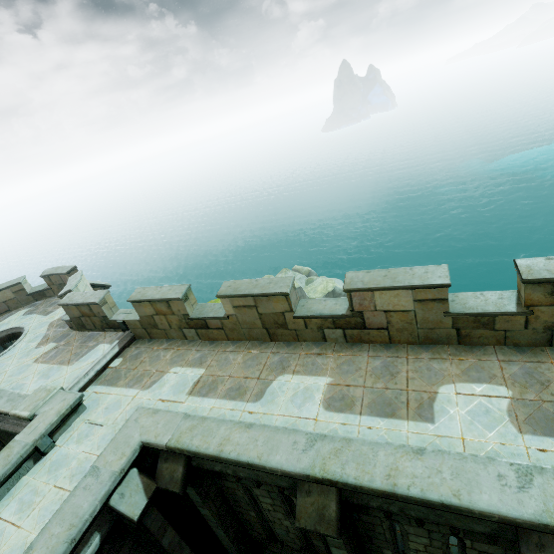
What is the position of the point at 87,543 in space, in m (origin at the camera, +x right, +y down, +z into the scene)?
(-3.57, 5.00, 6.17)

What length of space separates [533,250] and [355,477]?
200ft

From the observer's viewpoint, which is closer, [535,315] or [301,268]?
[535,315]

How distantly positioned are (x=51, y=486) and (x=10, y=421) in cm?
454

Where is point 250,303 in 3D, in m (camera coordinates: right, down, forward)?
(-0.76, 0.76, 9.24)

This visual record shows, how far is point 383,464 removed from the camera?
5354 millimetres

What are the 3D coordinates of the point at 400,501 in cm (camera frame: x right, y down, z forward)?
(191, 348, 511)

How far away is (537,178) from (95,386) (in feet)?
262

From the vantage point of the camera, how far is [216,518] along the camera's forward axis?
7836 mm

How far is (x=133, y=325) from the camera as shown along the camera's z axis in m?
11.8

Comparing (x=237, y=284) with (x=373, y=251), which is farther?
(x=373, y=251)

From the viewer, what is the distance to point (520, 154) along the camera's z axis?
6716cm

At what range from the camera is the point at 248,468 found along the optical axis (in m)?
6.25

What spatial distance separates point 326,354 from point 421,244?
59.0m

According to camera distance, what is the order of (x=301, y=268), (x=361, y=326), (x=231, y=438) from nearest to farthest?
(x=231, y=438)
(x=361, y=326)
(x=301, y=268)

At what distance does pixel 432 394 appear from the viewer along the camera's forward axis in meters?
6.84

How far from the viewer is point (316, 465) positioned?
18.5 ft

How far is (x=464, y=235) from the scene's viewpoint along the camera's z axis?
6094cm

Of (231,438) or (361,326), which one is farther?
(361,326)

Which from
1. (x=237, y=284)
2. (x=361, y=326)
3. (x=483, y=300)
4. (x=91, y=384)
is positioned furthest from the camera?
(x=91, y=384)

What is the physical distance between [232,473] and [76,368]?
738 centimetres

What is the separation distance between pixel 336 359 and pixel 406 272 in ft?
9.31

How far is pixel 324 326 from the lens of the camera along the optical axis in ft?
28.9
